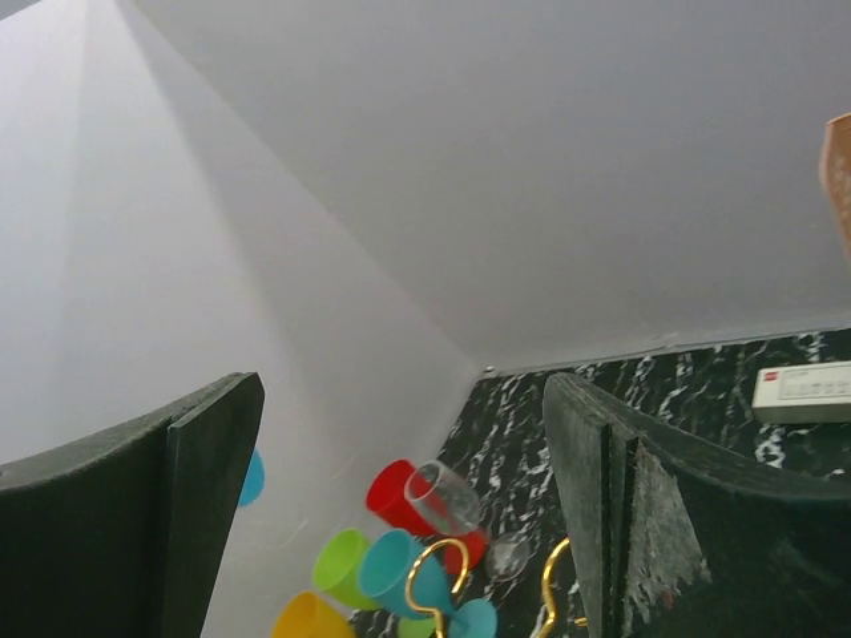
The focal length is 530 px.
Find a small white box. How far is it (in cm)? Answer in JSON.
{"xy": [795, 392], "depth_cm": 54.6}
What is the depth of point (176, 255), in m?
0.79
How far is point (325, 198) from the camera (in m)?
0.96
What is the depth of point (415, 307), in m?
1.05
